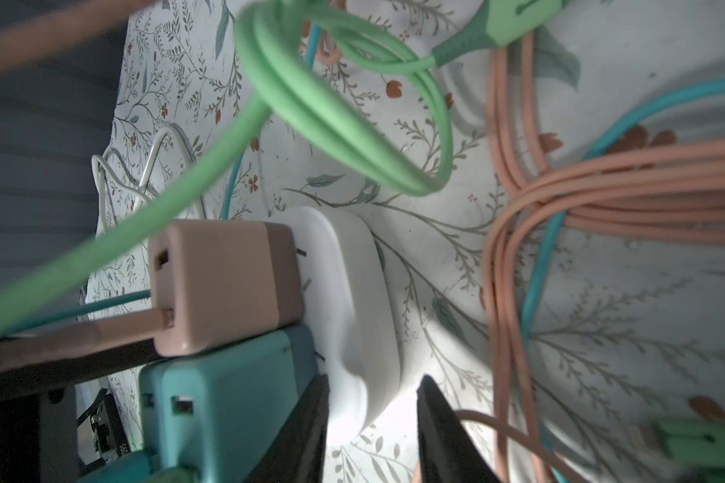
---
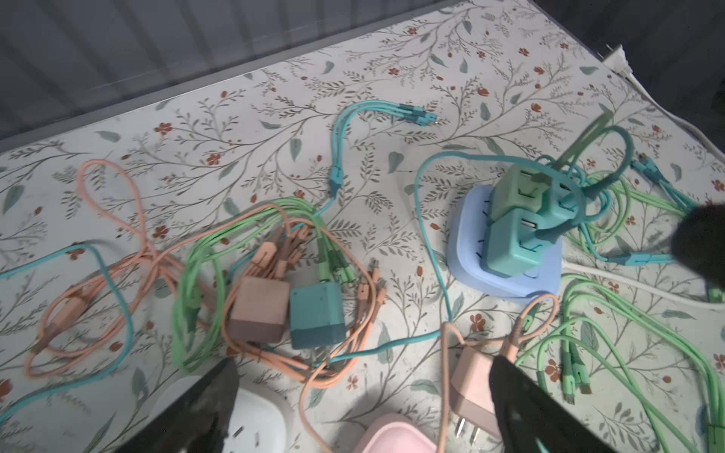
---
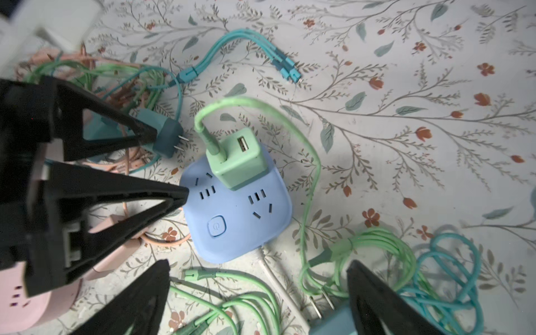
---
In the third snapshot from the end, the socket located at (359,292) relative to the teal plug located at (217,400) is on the right.
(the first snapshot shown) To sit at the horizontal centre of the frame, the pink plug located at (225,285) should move right.
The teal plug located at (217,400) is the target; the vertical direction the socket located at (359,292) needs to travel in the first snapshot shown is down.
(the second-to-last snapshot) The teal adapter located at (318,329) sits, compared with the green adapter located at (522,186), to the left in the photo.
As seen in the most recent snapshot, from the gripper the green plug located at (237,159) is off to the left.
